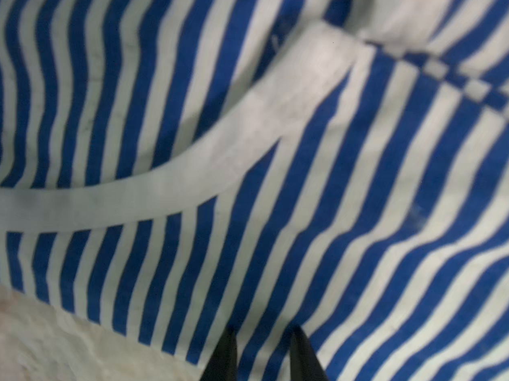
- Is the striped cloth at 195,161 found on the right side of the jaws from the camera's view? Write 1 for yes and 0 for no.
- 0
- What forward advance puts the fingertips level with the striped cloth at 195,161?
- 12 millimeters
